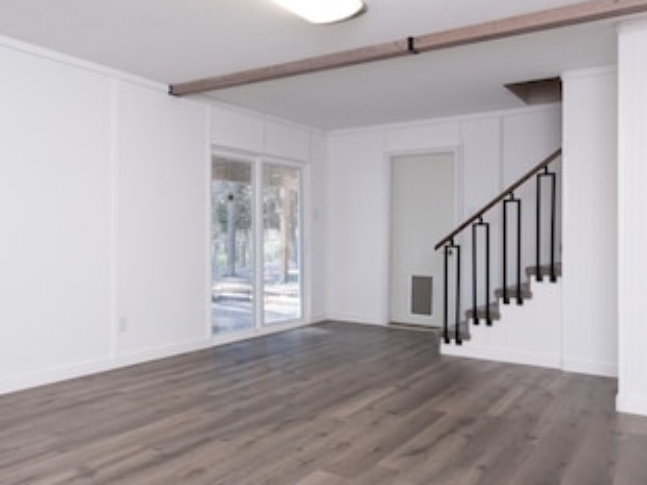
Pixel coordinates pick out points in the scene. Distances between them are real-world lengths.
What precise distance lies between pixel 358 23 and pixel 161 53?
62.8 inches

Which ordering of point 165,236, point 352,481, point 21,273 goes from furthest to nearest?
point 165,236 → point 21,273 → point 352,481

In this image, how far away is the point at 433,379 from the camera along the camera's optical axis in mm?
4691

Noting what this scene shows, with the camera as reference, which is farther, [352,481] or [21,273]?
[21,273]

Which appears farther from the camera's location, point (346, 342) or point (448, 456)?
point (346, 342)

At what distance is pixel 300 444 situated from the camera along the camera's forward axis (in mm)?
3193

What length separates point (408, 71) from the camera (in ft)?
16.4

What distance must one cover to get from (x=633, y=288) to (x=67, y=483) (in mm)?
3539

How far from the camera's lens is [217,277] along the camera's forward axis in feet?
20.2

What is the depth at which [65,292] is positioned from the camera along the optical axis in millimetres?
4531

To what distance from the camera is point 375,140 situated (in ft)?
24.3

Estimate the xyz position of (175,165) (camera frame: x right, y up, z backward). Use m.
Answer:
(-1.43, 0.74, -5.54)

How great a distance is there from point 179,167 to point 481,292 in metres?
3.57

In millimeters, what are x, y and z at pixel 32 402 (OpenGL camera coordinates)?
(-1997, -1094, -3902)

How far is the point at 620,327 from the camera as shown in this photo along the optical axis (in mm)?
3932

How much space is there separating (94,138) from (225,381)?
2262 mm

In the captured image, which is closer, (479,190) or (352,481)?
(352,481)

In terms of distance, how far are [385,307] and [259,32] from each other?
4.29 metres

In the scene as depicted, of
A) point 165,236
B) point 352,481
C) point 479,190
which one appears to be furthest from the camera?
point 479,190

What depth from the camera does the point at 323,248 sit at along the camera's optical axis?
7.75m

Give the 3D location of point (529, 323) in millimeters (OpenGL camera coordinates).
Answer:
(1860, -735, -5381)

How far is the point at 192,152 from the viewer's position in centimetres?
573

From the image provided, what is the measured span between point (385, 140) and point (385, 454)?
490 centimetres
